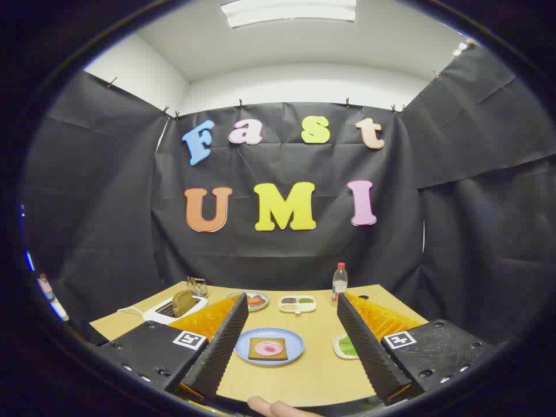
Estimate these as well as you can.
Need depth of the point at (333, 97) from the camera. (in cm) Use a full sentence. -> The estimated depth of the point at (333, 97) from the camera is 113.7 centimeters.
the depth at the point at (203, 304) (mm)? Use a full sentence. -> The camera sees the point at (203, 304) at a depth of 441 millimeters.
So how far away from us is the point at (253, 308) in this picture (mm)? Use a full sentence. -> The range from the camera to the point at (253, 308) is 660 millimeters.
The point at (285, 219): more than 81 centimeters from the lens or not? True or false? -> true
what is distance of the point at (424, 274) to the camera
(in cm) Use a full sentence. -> From the viewpoint of this photo, the point at (424, 274) is 83.9 centimeters away.
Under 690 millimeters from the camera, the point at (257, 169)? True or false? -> false
